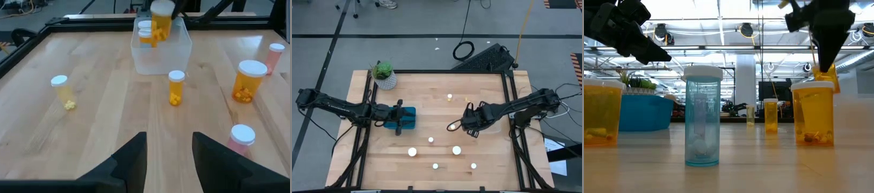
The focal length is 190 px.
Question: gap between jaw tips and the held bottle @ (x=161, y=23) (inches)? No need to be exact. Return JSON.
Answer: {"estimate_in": 12}

